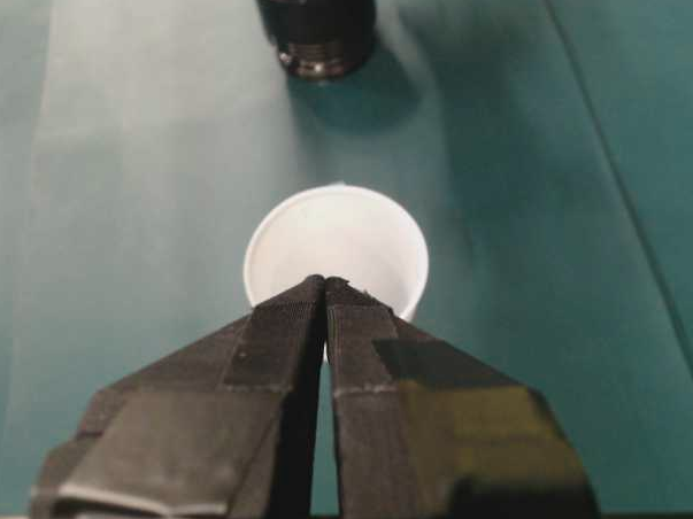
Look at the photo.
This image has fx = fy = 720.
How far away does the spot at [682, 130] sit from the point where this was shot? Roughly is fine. 401 millimeters
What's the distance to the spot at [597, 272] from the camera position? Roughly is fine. 362 millimeters
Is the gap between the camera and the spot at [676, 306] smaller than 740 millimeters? yes
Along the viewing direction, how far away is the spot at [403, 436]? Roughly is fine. 63 millimeters
